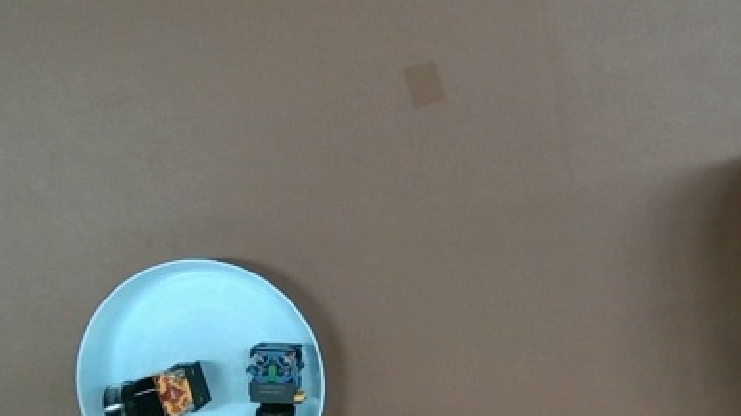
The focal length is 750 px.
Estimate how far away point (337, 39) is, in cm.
54.1
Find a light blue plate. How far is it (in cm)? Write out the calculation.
Pixel: (183, 309)
Opposite edges: (77, 382), (324, 382)
Size in the image = 324 - 77 = 247 px
Physical size ≈ 18.4 cm
Depth = focal length × physical size / size in the image = 750 × 18.4 / 247 = 55.9 cm
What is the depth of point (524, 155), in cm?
54.6
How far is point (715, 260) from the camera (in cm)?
55.1
